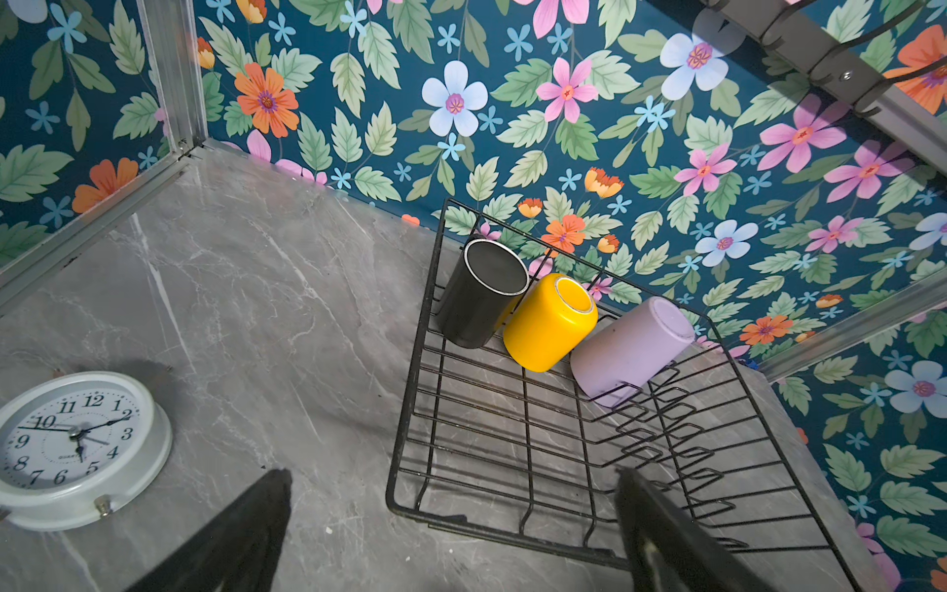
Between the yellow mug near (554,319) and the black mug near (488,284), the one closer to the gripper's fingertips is the black mug.
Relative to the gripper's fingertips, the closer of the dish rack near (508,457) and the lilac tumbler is the dish rack.
